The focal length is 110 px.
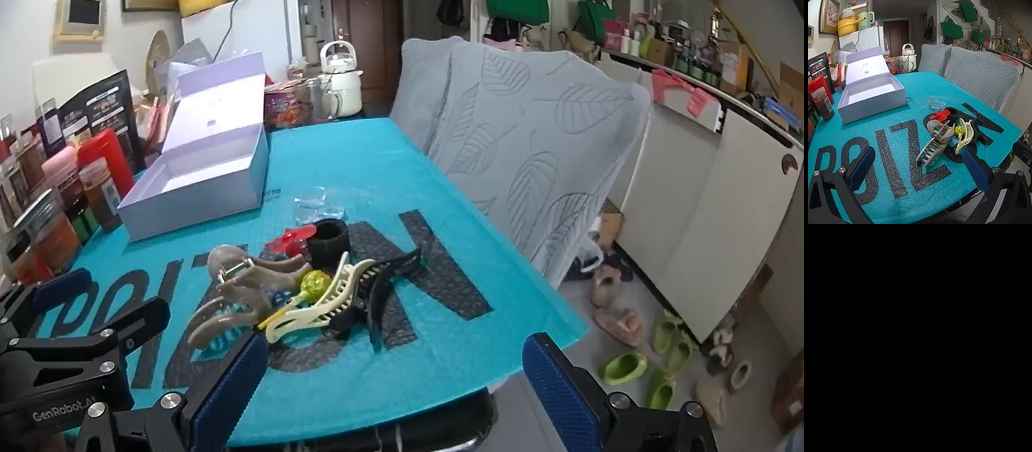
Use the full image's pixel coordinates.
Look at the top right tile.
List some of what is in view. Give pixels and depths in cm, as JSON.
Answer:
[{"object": "teal mat", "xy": [918, 89], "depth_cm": 44.3}]

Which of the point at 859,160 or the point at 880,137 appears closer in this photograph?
the point at 859,160

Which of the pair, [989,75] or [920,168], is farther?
[989,75]

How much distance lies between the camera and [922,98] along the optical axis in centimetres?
37.8

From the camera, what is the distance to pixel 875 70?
18.35 inches

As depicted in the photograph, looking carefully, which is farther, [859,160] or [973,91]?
[973,91]

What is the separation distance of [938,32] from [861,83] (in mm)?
1920

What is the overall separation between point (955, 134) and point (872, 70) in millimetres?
472

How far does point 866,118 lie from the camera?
295 mm

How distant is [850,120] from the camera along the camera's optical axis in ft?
0.915

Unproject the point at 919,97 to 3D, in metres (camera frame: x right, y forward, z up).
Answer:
(-0.003, 0.386, 0.053)

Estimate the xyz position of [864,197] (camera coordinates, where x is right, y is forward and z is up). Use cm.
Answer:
(-9.7, 11.9, -14.9)

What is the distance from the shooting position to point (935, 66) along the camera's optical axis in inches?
33.17

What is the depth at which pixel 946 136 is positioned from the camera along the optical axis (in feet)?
0.569

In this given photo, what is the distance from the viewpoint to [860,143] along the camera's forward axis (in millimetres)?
219

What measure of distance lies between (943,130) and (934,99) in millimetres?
163

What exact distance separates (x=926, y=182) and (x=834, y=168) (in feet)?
0.675

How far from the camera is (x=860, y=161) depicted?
0.244 feet
